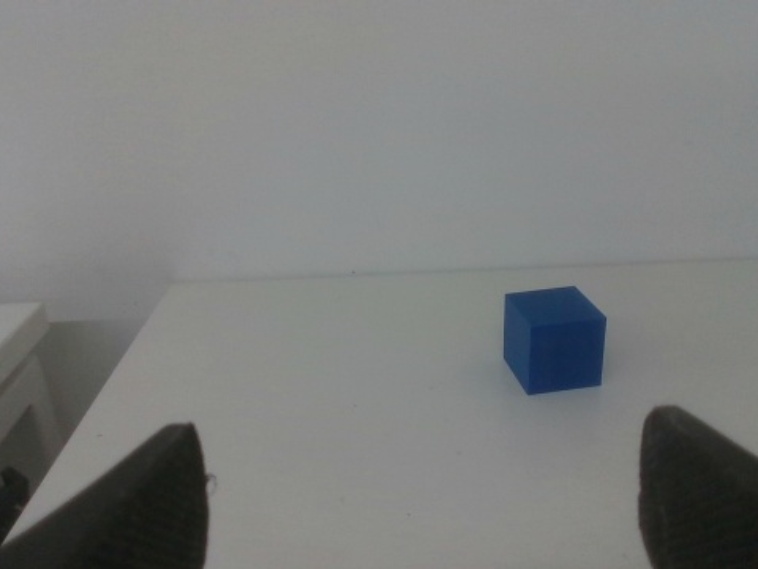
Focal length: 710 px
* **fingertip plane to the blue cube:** 12.0 inches
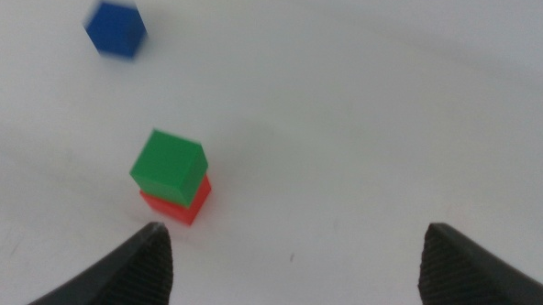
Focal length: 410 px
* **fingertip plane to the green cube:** 9.7 inches
